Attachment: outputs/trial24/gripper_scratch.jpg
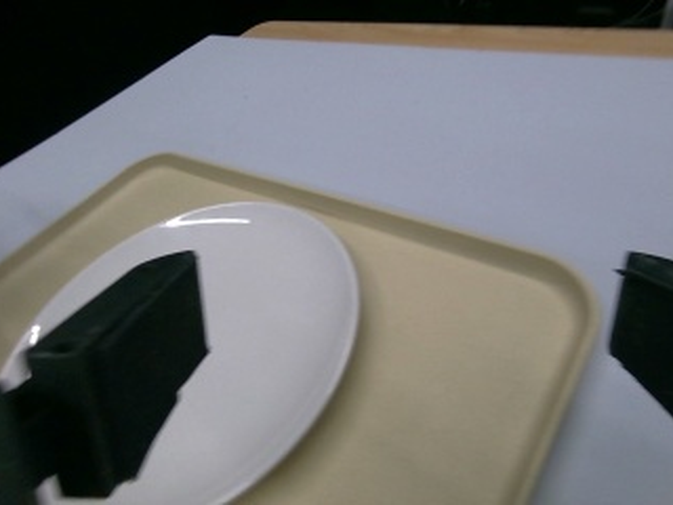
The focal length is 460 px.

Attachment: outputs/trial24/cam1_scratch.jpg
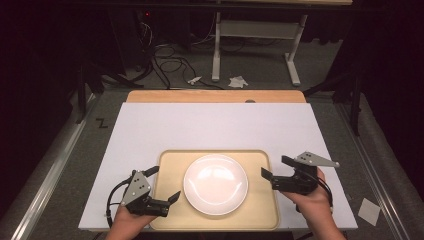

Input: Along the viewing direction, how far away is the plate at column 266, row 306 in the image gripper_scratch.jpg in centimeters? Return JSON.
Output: {"value_cm": 26.8}
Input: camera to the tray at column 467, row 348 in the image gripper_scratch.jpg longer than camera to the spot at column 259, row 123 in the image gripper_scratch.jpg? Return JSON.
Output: {"value": false}
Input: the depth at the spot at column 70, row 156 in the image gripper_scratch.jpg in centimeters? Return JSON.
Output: {"value_cm": 48.0}
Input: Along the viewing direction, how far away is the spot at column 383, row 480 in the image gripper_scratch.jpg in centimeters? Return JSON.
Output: {"value_cm": 18.4}
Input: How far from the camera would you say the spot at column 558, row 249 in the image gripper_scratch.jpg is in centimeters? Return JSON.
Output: {"value_cm": 24.2}
